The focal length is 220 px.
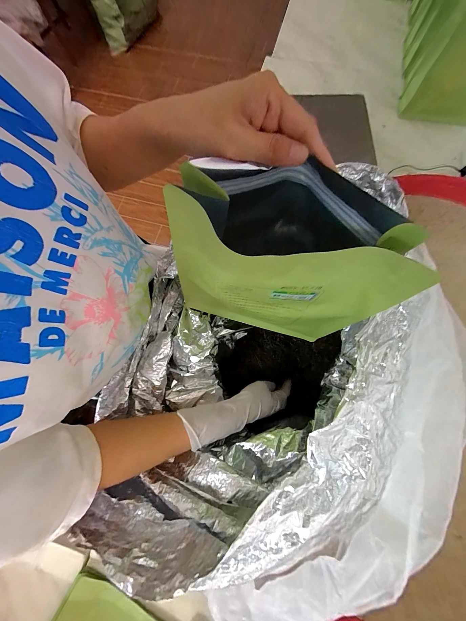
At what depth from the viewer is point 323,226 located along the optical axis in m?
0.230

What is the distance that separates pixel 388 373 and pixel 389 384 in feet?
0.033

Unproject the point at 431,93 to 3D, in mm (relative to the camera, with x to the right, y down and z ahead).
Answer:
(620, -678, 693)

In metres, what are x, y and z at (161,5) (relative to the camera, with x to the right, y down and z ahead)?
(-0.496, -2.124, 1.540)

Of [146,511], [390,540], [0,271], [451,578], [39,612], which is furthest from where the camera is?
[39,612]

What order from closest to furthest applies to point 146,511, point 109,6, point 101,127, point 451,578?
point 101,127, point 146,511, point 451,578, point 109,6

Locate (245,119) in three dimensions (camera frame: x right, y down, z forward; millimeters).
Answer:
(9, -140, 162)

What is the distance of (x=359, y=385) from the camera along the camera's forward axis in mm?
201

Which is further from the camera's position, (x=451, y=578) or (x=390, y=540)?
(x=451, y=578)

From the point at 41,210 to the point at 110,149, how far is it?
124 millimetres

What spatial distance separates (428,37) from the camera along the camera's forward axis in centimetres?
68.4

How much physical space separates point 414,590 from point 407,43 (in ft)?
5.062

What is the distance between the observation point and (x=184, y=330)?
0.352 meters

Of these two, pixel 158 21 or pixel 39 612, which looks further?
pixel 158 21

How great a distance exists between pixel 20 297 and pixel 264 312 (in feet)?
0.763

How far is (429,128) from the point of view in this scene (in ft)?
2.274

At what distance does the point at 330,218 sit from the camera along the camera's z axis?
0.718 feet

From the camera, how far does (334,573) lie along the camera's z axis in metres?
0.188

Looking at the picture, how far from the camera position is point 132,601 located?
1.503 feet

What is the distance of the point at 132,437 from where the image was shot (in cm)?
27.7

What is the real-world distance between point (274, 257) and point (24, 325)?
0.194 meters

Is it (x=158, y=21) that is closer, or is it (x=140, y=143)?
(x=140, y=143)

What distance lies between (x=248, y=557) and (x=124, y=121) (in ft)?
1.323
